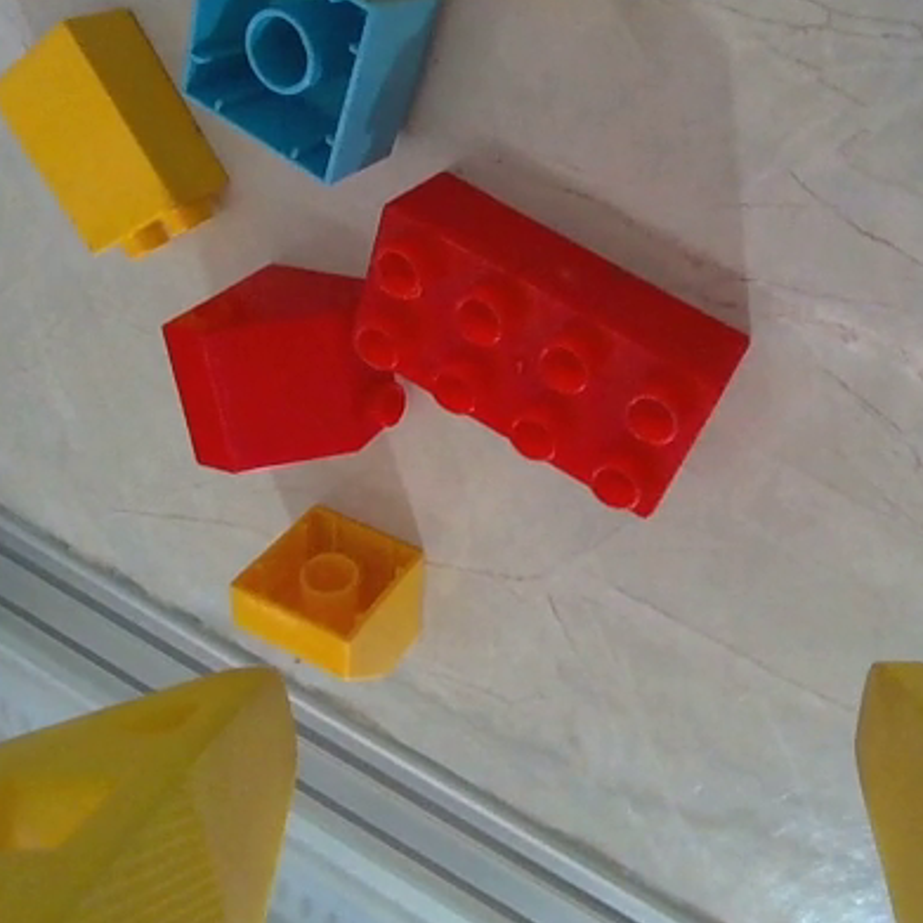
From the camera's view, the long red lego at column 551, row 338 is not on which side of the small yellow lego at column 329, row 591: right or left? left
Would shifting the gripper slightly rightward, as seen by the camera, bring it nearer to the small yellow lego at column 329, row 591? no
To hold on to the upturned blue lego at column 312, row 38 for as long as possible while panning, which way should the camera go, right or left? left
Which direction, left or right in the image, do you nudge the upturned blue lego at column 312, row 38 to move it farther from the long red lego at column 551, row 338? left
